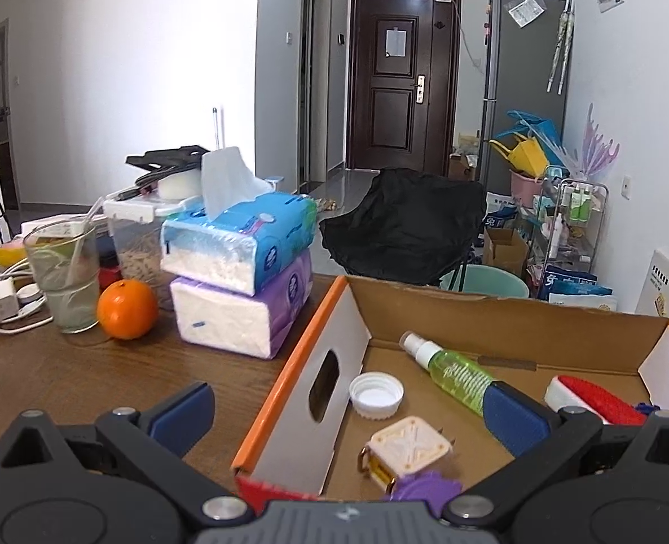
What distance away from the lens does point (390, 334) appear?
38.7 centimetres

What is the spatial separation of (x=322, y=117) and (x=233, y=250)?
373.4 cm

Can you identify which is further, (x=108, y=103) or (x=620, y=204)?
(x=108, y=103)

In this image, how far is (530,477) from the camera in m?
0.064

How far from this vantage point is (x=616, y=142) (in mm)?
1551

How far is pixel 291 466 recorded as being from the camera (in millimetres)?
218

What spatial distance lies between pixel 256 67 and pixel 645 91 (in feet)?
7.149

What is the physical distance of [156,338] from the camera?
0.399m

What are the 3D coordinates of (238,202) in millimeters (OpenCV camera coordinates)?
(-88, -64, 379)

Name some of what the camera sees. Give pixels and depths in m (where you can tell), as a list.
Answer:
- straw [78,246]: 0.374 m
- white cap [375,396]: 0.315 m
- orange-edged cardboard box [290,384]: 0.243 m
- cream square plug [409,448]: 0.241 m
- red-topped brush [590,403]
- green spray bottle [449,371]: 0.321 m

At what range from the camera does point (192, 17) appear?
7.606ft

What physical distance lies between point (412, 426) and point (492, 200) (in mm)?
2714

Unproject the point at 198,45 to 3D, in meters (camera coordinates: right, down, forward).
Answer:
(-0.903, -1.488, 2.394)

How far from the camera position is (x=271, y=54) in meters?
2.594

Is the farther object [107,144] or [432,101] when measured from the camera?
[432,101]

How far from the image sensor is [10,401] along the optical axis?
0.290 metres

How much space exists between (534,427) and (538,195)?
2.373 metres

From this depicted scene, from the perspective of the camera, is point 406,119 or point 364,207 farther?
point 406,119
